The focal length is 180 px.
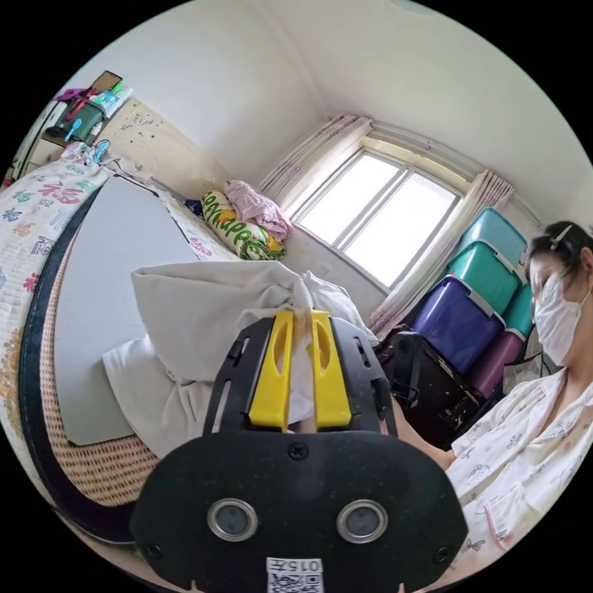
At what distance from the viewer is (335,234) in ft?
7.477

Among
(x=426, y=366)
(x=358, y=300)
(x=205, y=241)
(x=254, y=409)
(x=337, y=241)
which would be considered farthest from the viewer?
(x=337, y=241)

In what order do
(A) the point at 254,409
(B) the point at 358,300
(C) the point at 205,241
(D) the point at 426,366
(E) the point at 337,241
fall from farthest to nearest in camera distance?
(E) the point at 337,241
(B) the point at 358,300
(C) the point at 205,241
(D) the point at 426,366
(A) the point at 254,409

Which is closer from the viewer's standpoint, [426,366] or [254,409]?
[254,409]

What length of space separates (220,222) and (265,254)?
23.52 inches

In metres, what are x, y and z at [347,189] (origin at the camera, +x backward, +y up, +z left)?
(-2.393, 1.596, -0.741)

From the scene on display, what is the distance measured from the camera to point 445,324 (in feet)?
2.633

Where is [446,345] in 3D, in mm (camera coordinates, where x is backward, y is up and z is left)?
(-768, -259, -820)

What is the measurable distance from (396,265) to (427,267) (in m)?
0.529

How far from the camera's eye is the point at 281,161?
7.967 ft

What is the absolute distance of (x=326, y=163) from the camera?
2.233m

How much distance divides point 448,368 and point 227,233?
2.014 m

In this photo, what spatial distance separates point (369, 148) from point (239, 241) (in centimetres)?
277.4

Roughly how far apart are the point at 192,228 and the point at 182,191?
4.355 feet

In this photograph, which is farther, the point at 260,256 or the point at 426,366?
the point at 260,256

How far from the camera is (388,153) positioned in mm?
2242

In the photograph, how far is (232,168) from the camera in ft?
7.417

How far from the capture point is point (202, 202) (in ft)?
6.478

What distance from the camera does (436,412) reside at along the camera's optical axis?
699 millimetres

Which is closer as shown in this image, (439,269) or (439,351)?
(439,351)

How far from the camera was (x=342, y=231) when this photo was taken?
7.368 ft

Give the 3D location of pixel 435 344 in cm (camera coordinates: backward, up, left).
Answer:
(-80.6, -25.1, -76.5)
